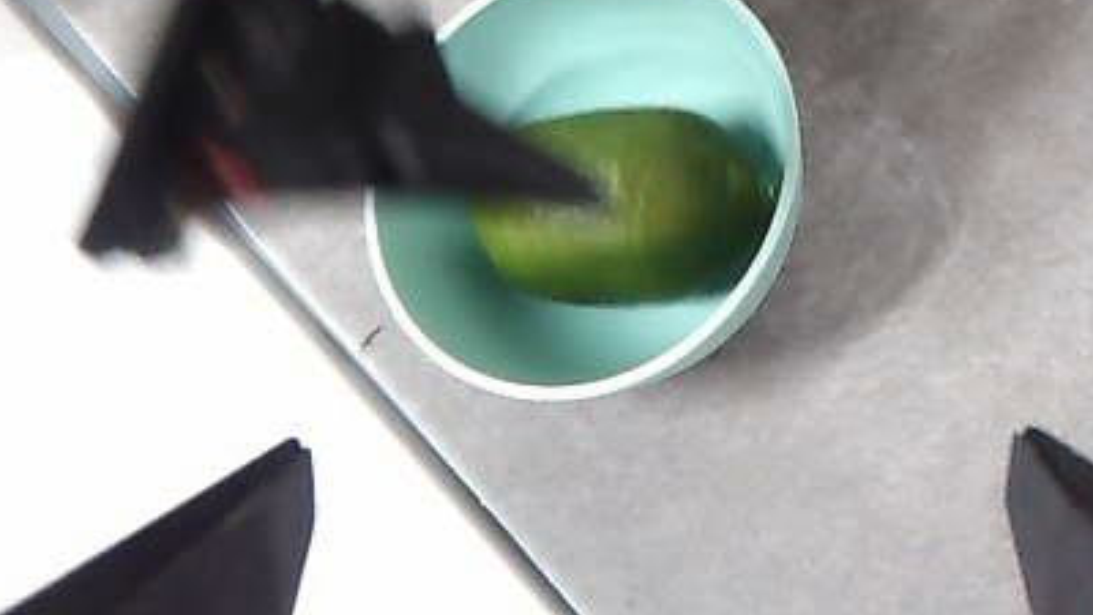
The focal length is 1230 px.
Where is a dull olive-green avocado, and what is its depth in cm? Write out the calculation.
Position in the image: (679, 222)
Endpoints: (624, 110), (624, 302)
Size in pixels = 302 - 110 = 192 px
Actual size: about 5.0 cm
Depth = focal length * actual size / size in pixels = 1230 * 5.0 / 192 = 32.0 cm
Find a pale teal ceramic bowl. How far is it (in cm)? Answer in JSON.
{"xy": [588, 31], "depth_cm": 35.3}
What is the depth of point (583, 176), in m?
0.233
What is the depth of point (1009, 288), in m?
0.321
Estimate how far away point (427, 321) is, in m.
0.315
